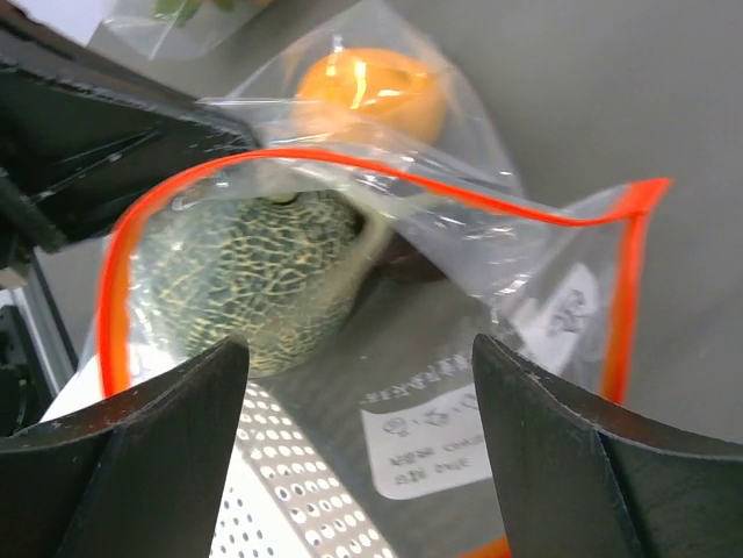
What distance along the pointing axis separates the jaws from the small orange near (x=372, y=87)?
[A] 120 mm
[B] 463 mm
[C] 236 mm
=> [A]
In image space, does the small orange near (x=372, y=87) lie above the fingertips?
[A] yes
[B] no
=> [A]
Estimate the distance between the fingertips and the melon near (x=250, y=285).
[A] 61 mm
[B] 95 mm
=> [A]
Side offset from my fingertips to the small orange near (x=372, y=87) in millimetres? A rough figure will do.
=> Right by 4 mm
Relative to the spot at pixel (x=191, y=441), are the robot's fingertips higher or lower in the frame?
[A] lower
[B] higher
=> [B]
